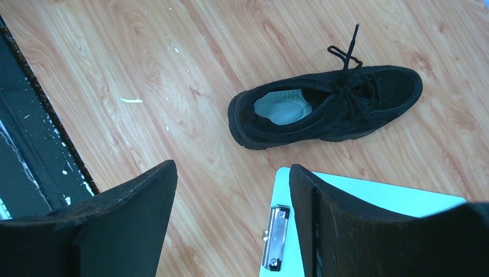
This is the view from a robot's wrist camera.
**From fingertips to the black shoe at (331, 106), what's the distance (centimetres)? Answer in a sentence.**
The straight-line distance between the gripper tips and the black shoe is 19.3 cm.

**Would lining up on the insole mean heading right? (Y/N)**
Y

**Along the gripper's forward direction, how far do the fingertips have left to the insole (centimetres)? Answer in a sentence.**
Moving straight along its axis, the tool tip reaches the level of the insole after 17.4 cm.

